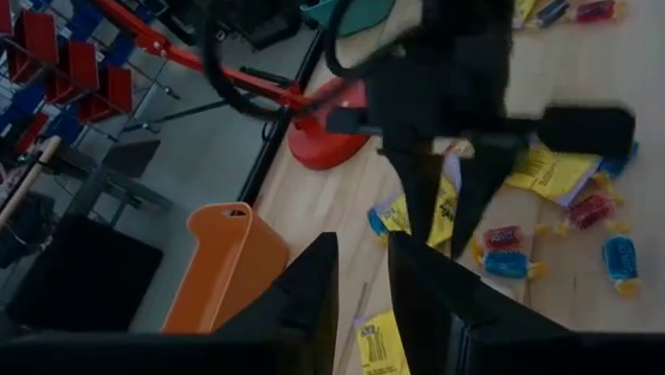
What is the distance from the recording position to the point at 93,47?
3237 mm

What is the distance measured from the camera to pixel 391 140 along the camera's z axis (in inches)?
10.07

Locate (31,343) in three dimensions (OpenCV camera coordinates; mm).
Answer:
(-27, 14, 34)

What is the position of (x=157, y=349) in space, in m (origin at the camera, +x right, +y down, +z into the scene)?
(-0.016, 0.015, 0.035)

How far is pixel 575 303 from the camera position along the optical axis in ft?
0.894

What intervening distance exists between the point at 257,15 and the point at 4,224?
82.19 inches

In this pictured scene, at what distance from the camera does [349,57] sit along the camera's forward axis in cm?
62.6

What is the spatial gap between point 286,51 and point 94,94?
5.871ft

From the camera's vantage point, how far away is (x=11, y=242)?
8.101 feet

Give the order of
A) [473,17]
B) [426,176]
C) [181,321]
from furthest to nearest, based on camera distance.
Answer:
1. [181,321]
2. [426,176]
3. [473,17]

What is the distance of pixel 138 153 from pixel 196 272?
11.670 feet

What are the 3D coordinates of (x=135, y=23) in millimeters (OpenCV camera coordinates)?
(-250, -208, 480)

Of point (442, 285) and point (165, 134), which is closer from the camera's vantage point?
point (442, 285)

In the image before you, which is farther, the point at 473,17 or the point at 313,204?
the point at 313,204

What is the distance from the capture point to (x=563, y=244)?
296 mm

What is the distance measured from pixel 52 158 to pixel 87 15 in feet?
8.006

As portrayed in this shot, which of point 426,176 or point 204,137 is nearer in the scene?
point 426,176

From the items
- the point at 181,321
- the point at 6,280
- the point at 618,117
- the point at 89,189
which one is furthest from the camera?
the point at 6,280

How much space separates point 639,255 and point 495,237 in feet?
0.303

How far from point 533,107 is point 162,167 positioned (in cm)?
321.5

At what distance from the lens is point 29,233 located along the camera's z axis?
7.885 ft

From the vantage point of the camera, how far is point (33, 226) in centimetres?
241.1

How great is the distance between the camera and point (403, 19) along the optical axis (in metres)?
0.585
